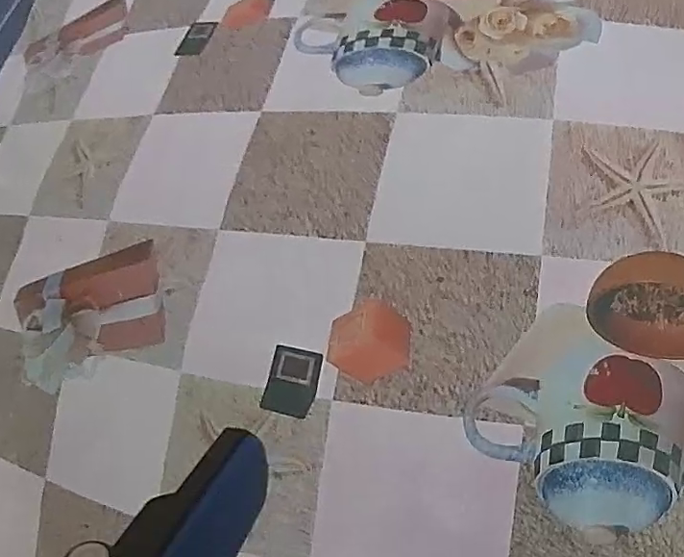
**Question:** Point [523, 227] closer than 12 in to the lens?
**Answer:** Yes

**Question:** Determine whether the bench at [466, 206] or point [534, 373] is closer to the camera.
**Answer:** I'd say point [534, 373].

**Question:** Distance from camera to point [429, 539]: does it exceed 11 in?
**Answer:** No

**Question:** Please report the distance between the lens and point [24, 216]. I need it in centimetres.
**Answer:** Point [24, 216] sits about 29.6 cm away.

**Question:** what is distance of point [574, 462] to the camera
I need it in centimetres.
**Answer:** It's about 17.3 cm away.

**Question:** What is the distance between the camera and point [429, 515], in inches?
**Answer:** 7.1 in or so.

